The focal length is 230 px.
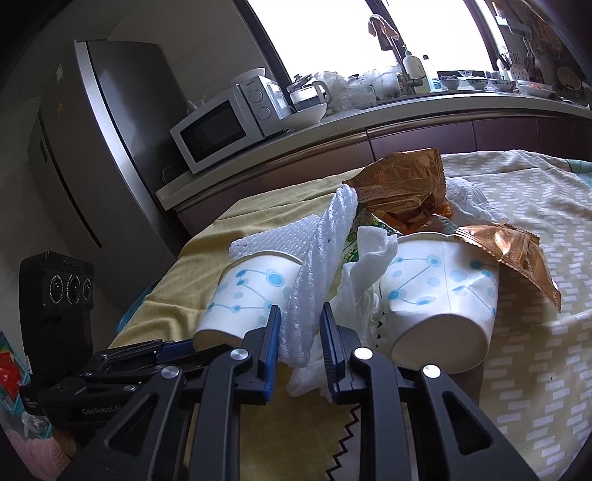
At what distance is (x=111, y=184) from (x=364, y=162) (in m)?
0.883

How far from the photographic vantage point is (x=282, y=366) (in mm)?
146

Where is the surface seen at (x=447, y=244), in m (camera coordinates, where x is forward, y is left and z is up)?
(0.120, -0.093, 0.007)

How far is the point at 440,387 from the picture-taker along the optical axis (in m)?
0.055

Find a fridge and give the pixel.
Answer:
(111,148)

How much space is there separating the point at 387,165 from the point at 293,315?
0.166 meters

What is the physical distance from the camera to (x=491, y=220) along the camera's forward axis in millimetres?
135

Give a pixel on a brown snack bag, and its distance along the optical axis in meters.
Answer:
[403, 189], 0.188 meters

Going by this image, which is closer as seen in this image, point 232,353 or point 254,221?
point 232,353

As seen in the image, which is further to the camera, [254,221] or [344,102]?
[344,102]

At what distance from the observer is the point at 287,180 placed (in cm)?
63.8

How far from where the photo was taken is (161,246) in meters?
0.759

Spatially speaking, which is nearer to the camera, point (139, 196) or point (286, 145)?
point (286, 145)

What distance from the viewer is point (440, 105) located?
42.1 centimetres

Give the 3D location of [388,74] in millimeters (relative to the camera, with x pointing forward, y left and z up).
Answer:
(718, -411, 823)

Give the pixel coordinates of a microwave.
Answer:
[226,126]

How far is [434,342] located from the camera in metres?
0.083

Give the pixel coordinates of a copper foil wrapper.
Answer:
(514, 252)

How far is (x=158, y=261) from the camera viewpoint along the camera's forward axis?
31.92 inches

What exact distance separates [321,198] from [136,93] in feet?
3.340

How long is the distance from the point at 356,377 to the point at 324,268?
0.206 ft

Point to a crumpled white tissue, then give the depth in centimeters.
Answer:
[366,266], 10.7 centimeters
